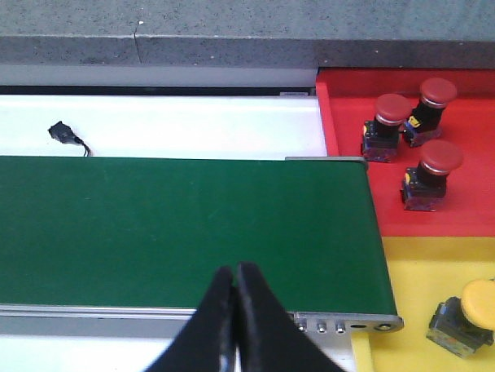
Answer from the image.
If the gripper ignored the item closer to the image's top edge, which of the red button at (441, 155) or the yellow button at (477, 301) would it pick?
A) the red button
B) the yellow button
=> B) the yellow button
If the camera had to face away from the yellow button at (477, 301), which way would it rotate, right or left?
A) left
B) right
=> A) left
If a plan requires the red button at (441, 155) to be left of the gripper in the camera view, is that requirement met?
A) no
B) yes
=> A) no
